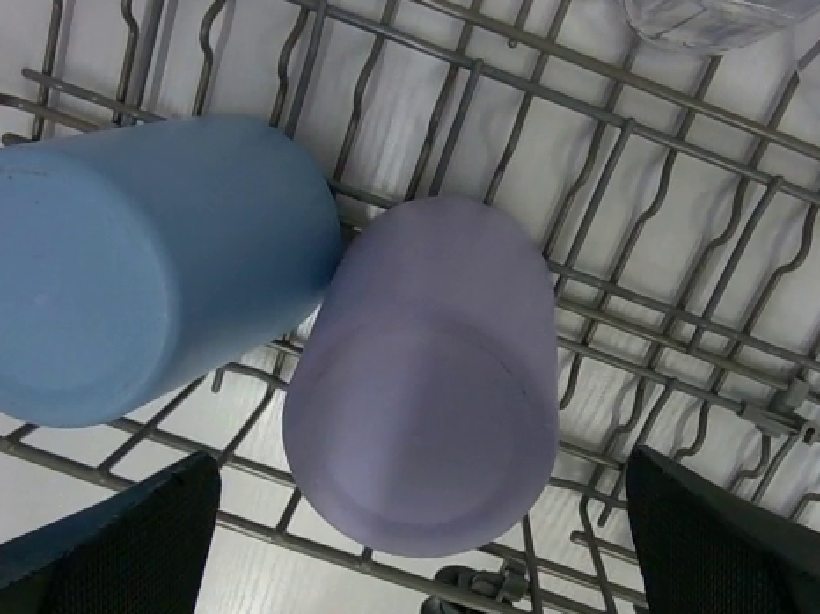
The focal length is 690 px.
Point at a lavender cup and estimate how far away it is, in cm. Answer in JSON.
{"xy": [421, 391], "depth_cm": 14.5}
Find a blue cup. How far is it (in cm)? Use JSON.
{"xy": [115, 271], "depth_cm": 14.0}
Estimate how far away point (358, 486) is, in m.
0.153
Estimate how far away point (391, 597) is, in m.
0.330
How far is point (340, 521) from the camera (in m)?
0.158
